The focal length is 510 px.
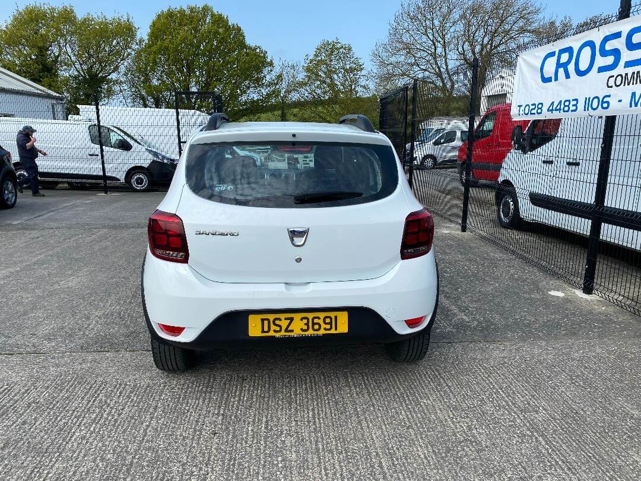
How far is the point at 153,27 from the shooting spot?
1324 inches

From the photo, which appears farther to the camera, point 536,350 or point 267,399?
point 536,350

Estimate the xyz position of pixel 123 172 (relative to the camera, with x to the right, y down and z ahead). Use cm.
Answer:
(-527, -182, 1366)

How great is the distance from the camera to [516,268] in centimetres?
587

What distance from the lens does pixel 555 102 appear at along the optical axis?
16.8 feet

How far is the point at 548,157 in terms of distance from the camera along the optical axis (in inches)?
245

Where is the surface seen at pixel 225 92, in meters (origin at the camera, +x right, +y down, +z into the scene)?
(-5.93, -9.25, 31.98)

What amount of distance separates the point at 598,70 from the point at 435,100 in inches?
173

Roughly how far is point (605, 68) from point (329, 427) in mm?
3841

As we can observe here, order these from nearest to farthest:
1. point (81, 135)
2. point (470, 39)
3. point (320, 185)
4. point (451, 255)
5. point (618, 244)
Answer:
point (320, 185)
point (618, 244)
point (451, 255)
point (81, 135)
point (470, 39)

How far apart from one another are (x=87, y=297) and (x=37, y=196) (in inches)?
362

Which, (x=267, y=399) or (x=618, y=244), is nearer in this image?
(x=267, y=399)

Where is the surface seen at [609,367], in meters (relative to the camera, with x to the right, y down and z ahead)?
(1.95, 0.86, 3.45)

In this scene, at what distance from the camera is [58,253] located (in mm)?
6555

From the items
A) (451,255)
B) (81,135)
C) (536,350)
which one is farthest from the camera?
(81,135)

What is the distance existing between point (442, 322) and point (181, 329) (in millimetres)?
2289

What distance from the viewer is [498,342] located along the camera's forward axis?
3859 millimetres

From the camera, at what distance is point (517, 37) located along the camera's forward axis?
2883 cm

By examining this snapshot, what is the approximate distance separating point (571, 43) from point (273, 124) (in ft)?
10.3

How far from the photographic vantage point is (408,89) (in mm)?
9469

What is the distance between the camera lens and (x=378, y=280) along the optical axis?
9.34 ft

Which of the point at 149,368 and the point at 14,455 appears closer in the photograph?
the point at 14,455

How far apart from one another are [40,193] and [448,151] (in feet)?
33.4
